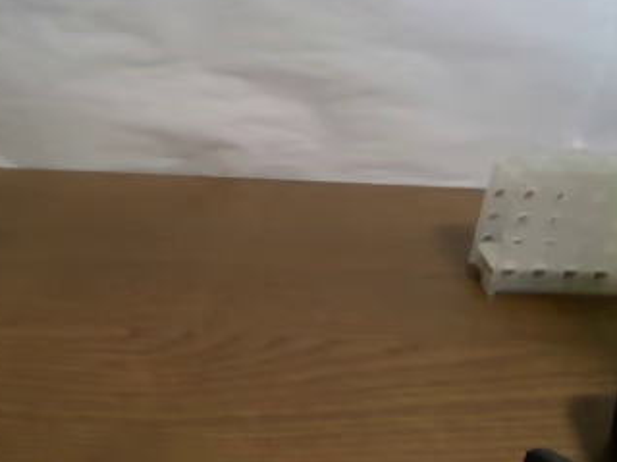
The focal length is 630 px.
Distance of the point at (26, 449) from the lens? In cm, please. A rough figure will do. Number only.
30
Next: the point at (386, 409) or the white wall at pixel (182, 25), which is closer to the camera?
point at (386, 409)
How far does the white wall at pixel (182, 25) sit from the point at (4, 332)? In cm, please. A rough figure will do. Number only.
32
Report the point-to-point distance between the point at (80, 112) and the point at (255, 87). In cm, please. A rough figure will do. Number only.
17
How far away from the viewer does the point at (255, 87) sit? In cm, please. A rough figure will do. Number only.
60
Please report the distance between the lens and the point at (4, 332). In cm, please. A rough figure will do. Number only.
38
depth from camera for the point at (498, 149)
In cm, please. A rough figure will do. Number only.
64
